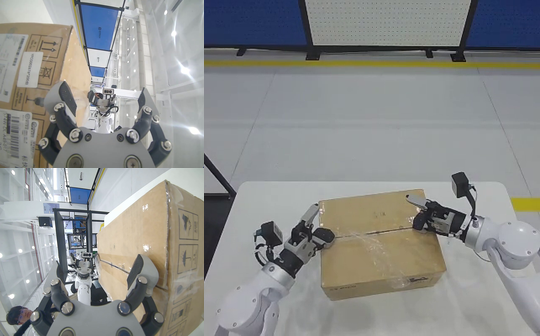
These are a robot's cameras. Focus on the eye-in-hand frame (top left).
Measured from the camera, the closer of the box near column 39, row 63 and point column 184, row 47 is the box near column 39, row 63.
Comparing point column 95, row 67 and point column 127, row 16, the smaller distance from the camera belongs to point column 95, row 67.
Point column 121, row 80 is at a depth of 6.60 m.
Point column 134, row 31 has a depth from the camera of 6.10 m.
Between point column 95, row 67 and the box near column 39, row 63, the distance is 4.31 m.
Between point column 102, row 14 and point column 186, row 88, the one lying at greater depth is point column 186, row 88.
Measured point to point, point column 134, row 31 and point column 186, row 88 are 5.54 m apart.
